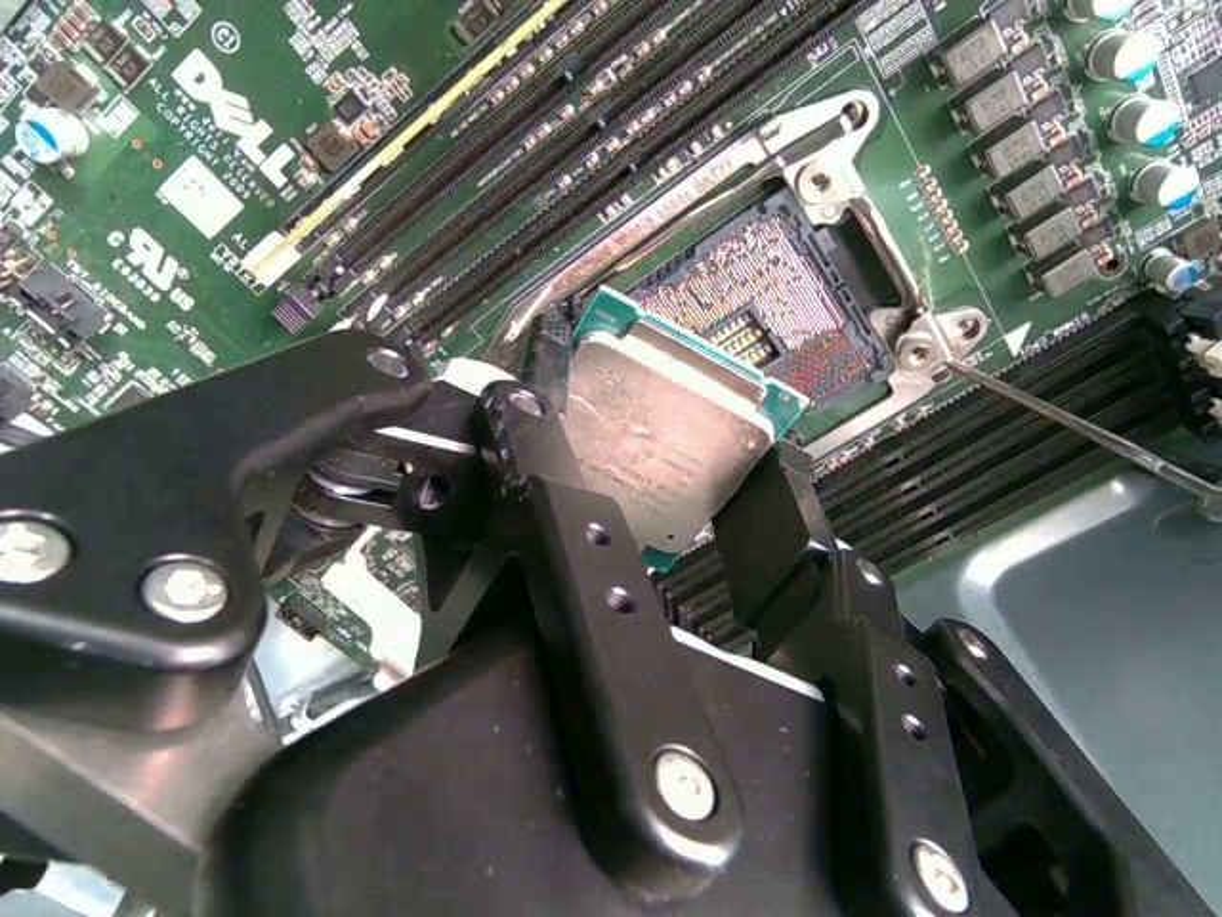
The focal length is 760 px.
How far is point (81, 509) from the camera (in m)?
0.06
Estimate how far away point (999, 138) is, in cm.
14.4
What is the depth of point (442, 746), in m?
0.06
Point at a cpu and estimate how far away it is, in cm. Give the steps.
Pixel: (671, 423)
Endpoints: (571, 350), (734, 488)
Apparent span = √((734 − 571)² + (488 − 350)²) = 214 px
Real span ≈ 4.2 cm
Distance = focal length × real span ÷ apparent span = 760 × 4.2 ÷ 214 = 14.9 cm
